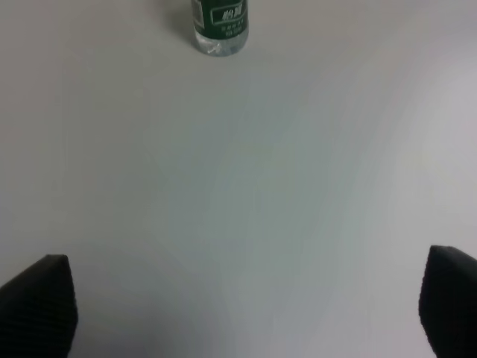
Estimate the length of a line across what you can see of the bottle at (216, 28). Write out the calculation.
Real span ≈ 5.8 cm
Edge pixels: (194, 28), (248, 28)
Span in the image = 248 − 194 = 54 px
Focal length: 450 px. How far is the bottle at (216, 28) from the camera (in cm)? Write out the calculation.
Depth = focal length × real span ÷ span in the image = 450 × 5.8 ÷ 54 = 48.3 cm
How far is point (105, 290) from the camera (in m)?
0.34
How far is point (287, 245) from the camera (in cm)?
35.5
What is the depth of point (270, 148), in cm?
41.2
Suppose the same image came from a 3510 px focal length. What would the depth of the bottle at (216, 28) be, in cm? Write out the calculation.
Depth = focal length × real span ÷ span in the image = 3510 × 5.8 ÷ 54 = 377.0 cm
